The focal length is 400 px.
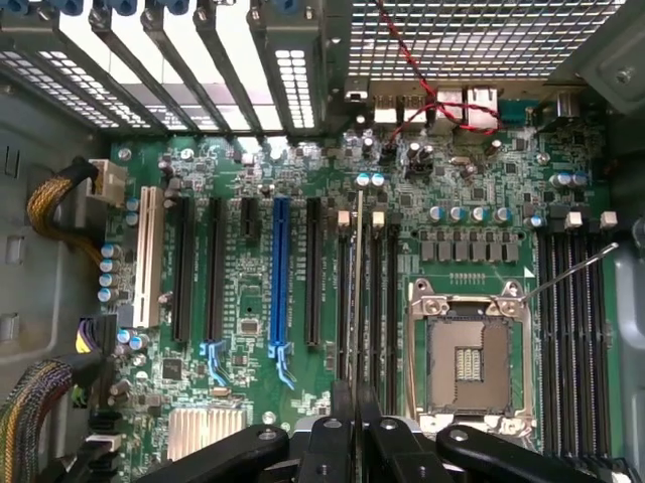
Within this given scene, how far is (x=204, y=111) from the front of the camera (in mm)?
226

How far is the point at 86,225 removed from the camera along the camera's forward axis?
24.5 centimetres

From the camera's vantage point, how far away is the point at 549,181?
250 millimetres

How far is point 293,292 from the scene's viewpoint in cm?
24.9

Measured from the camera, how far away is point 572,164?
251 mm

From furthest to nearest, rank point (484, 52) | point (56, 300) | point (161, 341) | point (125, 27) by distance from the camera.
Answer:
point (161, 341) → point (56, 300) → point (484, 52) → point (125, 27)

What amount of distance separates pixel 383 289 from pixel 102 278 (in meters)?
0.174

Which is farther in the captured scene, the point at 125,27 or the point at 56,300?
the point at 56,300

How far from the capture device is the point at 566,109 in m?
0.228

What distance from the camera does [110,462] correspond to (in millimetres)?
234

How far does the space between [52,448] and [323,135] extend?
0.811 feet

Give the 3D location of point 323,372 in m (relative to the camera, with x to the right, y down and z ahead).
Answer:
(0.001, 0.078, 0.243)

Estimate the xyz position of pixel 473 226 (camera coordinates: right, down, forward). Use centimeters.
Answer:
(9.5, -1.2, 24.9)

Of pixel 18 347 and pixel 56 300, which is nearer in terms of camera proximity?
pixel 18 347

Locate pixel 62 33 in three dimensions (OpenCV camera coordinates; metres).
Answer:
(-0.102, -0.084, 0.155)

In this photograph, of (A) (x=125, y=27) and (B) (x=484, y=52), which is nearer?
(A) (x=125, y=27)

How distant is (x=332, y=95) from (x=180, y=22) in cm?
10.6

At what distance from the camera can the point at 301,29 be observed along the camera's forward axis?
0.490ft

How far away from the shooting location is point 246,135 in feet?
0.846

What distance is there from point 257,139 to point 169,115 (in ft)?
0.181

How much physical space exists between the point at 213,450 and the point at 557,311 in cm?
22.9

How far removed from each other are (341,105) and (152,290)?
0.162 metres

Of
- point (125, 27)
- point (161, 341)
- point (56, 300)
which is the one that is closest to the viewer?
point (125, 27)
